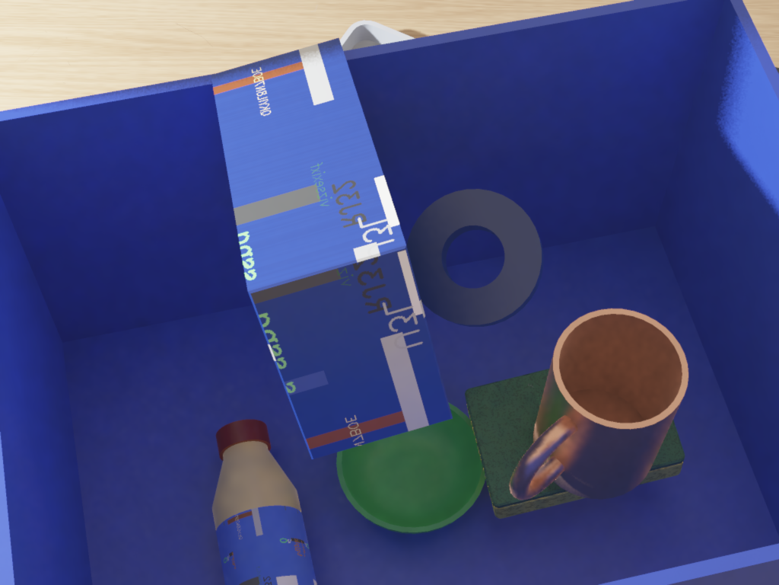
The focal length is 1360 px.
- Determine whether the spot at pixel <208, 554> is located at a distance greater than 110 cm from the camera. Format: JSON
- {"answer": false}
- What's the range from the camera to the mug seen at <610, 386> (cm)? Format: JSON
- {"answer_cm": 74}
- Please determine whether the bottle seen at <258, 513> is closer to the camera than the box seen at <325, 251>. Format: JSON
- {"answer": false}
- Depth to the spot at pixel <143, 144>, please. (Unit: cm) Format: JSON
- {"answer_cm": 70}
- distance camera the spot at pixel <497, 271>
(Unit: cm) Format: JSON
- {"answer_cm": 87}
